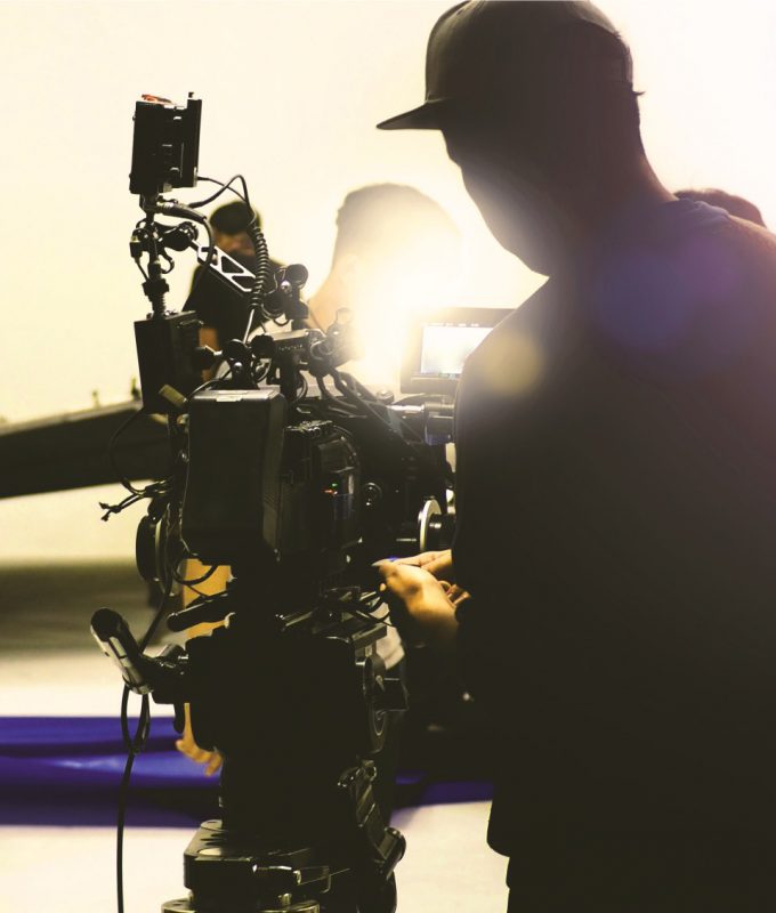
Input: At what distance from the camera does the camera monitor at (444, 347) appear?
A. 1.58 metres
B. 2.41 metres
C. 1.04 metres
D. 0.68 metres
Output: B
